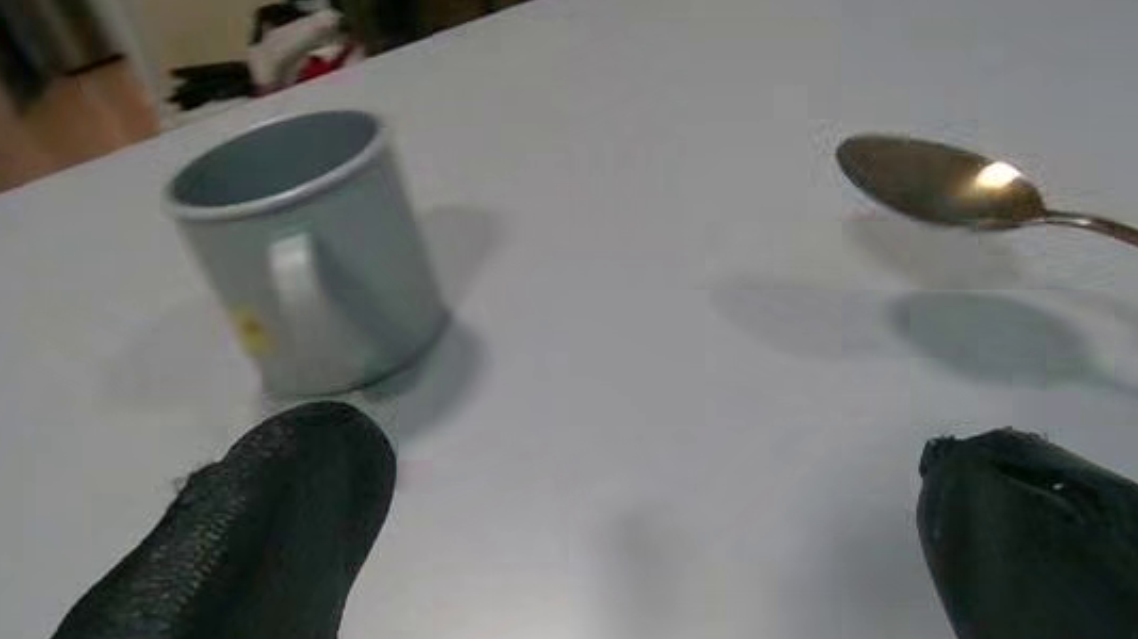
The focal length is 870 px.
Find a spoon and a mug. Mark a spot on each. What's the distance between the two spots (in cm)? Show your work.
Spoon: at (945, 186), depth ≈ 25.7 cm
Mug: at (305, 243), depth ≈ 27.3 cm
Gap in the image plane ≈ 19.5 cm
Depth gap = 27.3 − 25.7 = 1.6 cm
Distance = √(gap in the image plane² + depth gap²) = √(19.5² + 1.6²) = 19.6 cm
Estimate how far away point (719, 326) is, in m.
0.30
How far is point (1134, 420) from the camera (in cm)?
23.4
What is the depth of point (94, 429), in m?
0.33
